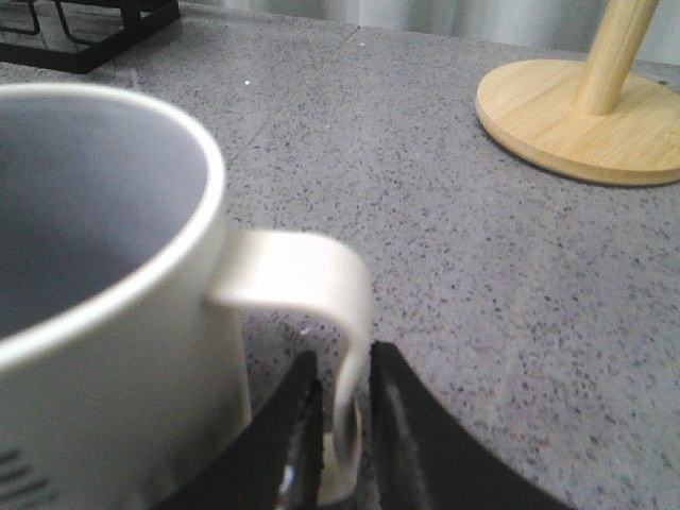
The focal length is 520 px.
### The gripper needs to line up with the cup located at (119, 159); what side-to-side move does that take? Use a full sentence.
Compared with the fingertips, the cup located at (119, 159) sits off to the side by 50 millimetres to the left.

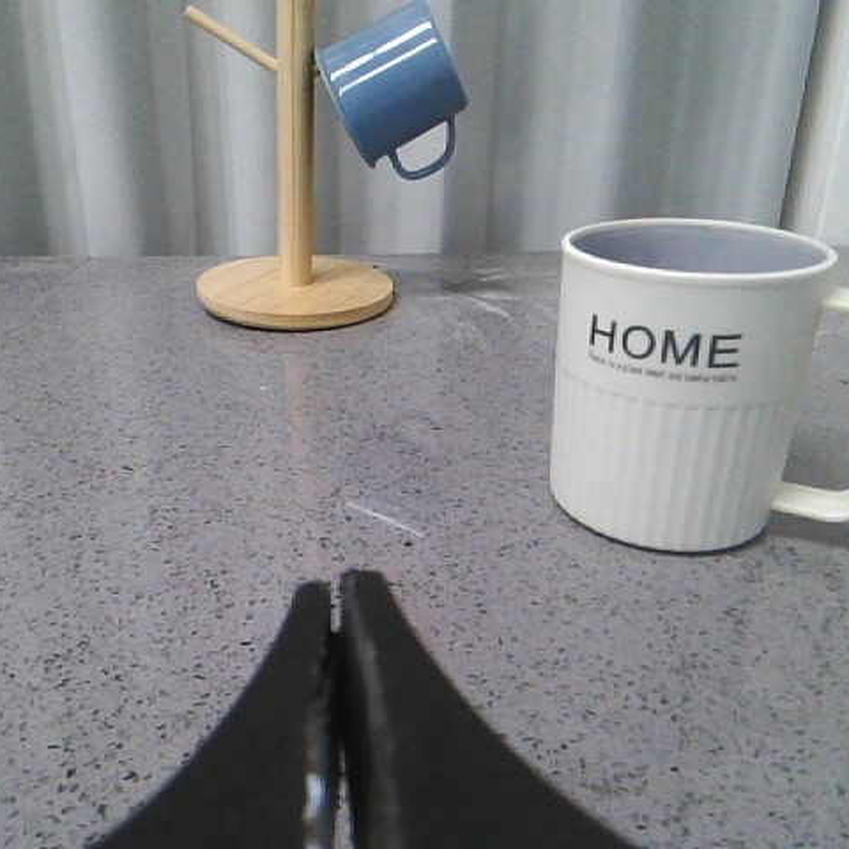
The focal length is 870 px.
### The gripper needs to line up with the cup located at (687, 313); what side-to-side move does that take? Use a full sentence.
Compared with the fingertips, the cup located at (687, 313) sits off to the side by 103 millimetres to the right.

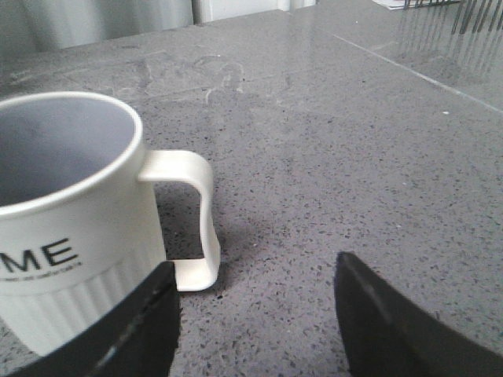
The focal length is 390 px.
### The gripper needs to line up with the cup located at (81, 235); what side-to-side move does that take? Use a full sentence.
Compared with the fingertips, the cup located at (81, 235) sits off to the side by 63 millimetres to the left.

